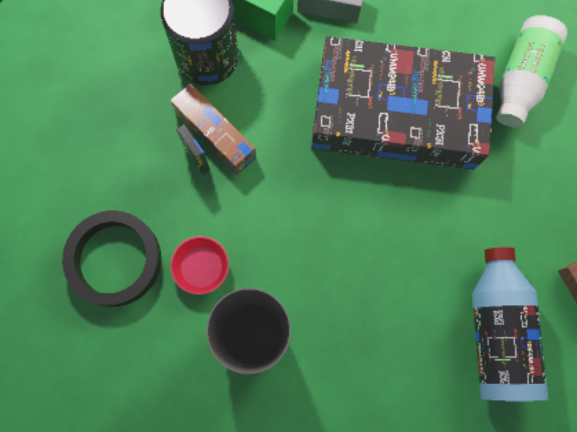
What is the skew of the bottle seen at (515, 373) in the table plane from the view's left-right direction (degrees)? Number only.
89

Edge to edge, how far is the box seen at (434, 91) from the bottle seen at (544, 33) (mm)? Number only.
14

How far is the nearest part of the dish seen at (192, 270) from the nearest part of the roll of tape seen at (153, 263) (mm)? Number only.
14

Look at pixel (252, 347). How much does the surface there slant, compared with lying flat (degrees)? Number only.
0

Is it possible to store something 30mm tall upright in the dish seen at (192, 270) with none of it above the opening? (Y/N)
N

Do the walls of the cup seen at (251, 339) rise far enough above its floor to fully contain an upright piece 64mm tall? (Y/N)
Y

